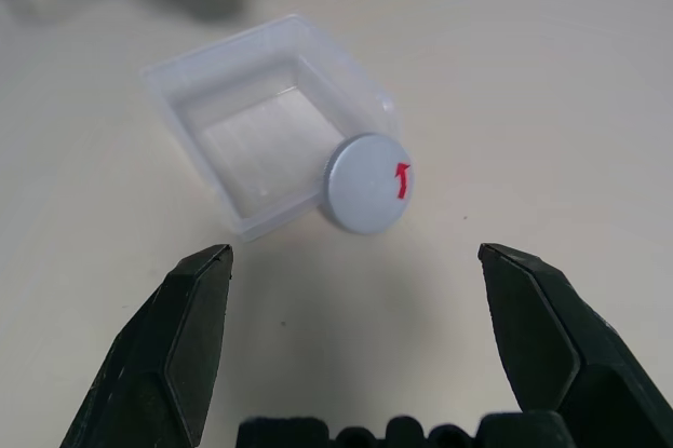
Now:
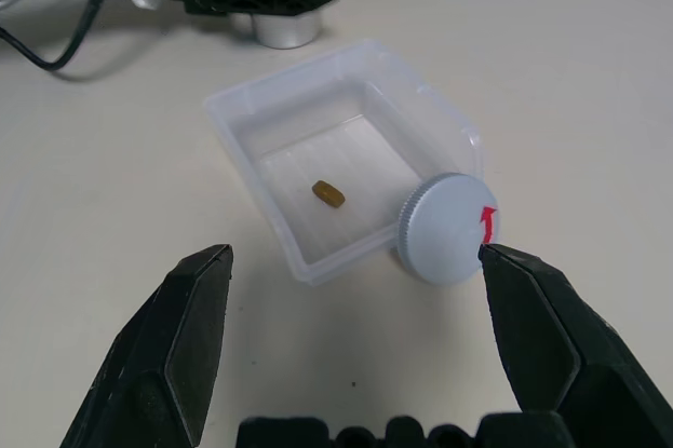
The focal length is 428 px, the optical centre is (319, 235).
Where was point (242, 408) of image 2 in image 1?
hidden
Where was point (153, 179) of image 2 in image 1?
[98, 152]
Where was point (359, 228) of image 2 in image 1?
[290, 187]
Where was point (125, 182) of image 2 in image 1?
[70, 156]
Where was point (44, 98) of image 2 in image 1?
out of view
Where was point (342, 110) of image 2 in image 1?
[276, 83]
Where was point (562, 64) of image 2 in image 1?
[476, 37]
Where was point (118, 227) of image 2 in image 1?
[65, 196]
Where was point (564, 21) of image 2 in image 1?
out of view
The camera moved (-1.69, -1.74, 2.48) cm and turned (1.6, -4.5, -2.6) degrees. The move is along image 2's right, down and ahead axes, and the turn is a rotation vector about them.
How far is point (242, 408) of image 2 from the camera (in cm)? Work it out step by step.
Same point in image 1: hidden, so can't triangulate
Depth: about 18.1 cm
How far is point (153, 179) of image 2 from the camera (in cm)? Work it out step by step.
Same point in image 1: (98, 152)
Lens distortion: small
Corrected for the turn = (98, 152) rotated by (-1.6, 4.5, 2.6) degrees = (143, 158)
Disparity in y = 158 - 179 = -21 px
Pixels from centre = 158 - 235 = -77 px
Depth = (focal length * move down - pixels from centre * move ahead) / disparity = (428 * (-1.74) - (-77) * 2.48) / (-21) = (-744.72 - (-190.96)) / (-21) = -553.76 / (-21) = 26.4 cm
